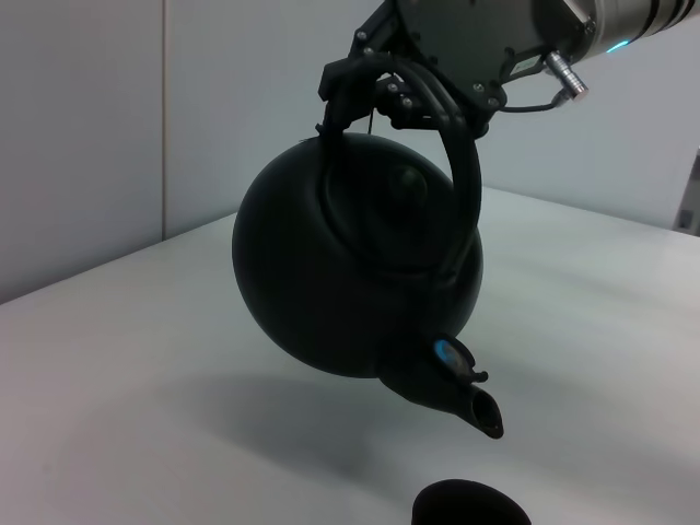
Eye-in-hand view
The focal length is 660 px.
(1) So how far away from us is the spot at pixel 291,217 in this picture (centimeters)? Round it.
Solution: Approximately 29 cm
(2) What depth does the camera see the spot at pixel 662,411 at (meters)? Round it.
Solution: Approximately 0.42 m
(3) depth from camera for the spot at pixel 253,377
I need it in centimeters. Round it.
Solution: Approximately 41 cm
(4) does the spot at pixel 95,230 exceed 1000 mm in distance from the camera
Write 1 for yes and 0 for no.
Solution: 0
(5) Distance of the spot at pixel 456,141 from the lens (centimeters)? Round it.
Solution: Approximately 27 cm
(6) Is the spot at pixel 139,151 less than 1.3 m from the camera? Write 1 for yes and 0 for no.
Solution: 1
